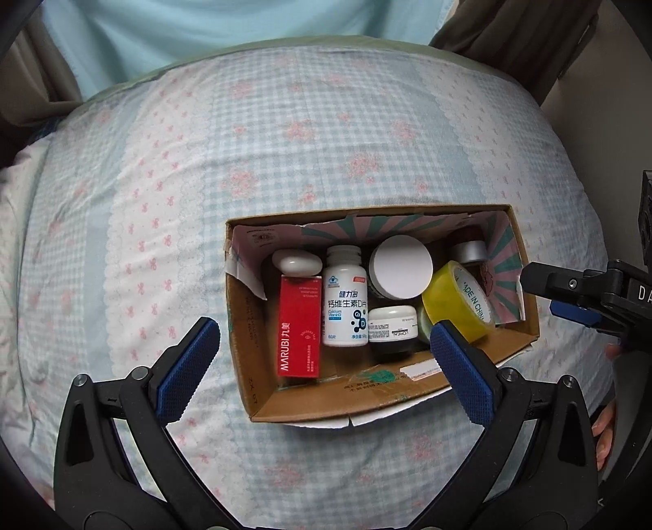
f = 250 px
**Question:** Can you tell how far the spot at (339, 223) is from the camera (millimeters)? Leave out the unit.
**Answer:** 224

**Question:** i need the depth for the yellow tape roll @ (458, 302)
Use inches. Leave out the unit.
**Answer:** 8.4

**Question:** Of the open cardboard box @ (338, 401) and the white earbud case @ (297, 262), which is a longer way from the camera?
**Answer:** white earbud case

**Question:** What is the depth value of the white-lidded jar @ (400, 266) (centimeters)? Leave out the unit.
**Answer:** 24.9

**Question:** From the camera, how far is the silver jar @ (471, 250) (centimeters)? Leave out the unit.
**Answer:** 26.8

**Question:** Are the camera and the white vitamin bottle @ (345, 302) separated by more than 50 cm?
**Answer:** nope

